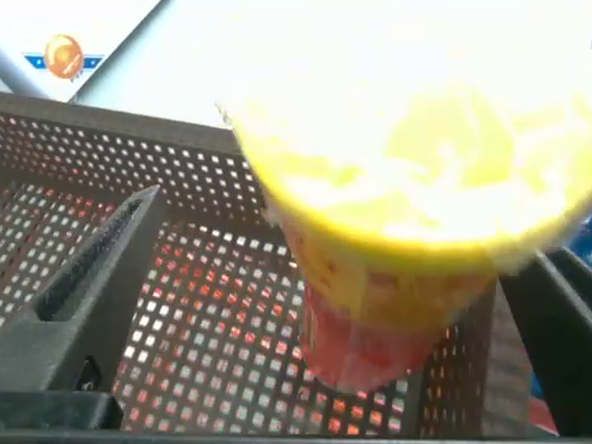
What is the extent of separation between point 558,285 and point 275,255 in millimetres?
219

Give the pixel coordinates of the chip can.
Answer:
(424, 210)

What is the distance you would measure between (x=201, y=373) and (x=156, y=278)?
7.9 centimetres

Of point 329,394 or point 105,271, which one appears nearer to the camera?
point 105,271

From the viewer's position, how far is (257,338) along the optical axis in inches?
10.74

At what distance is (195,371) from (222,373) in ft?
0.06

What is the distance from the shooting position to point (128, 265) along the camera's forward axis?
3.96 inches

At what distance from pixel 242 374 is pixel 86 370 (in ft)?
0.64

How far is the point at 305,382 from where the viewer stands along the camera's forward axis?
0.843 feet

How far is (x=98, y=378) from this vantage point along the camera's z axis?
8.4cm

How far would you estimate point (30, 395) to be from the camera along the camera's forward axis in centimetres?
6.3

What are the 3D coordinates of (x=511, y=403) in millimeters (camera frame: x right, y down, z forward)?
(91, 77, 171)

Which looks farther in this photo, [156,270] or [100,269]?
[156,270]

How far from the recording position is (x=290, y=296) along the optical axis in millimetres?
283

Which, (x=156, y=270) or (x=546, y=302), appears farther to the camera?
(x=156, y=270)

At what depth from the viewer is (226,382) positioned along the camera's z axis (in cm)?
26.0

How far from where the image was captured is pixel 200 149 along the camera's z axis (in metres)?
0.26

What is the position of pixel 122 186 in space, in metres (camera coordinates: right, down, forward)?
(-0.134, -0.027, 0.311)
